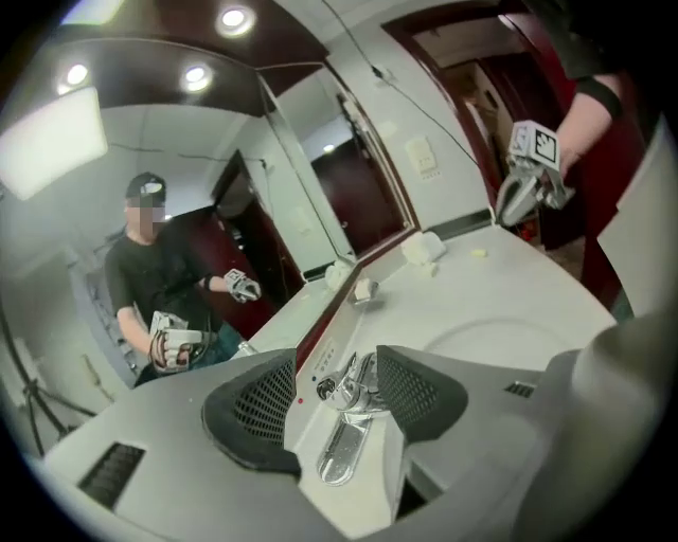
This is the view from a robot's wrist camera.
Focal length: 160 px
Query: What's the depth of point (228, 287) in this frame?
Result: Approximately 67.0 centimetres
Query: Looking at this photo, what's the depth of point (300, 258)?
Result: Approximately 112.9 centimetres
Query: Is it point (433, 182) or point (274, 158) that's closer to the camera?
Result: Point (433, 182)
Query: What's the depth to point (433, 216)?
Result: Approximately 66.3 centimetres
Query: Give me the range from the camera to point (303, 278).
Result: Approximately 119.6 centimetres
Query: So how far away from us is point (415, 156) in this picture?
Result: Approximately 57.4 centimetres
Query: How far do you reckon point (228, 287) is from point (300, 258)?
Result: Approximately 54.8 centimetres
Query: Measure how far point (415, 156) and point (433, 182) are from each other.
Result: Approximately 14.2 centimetres
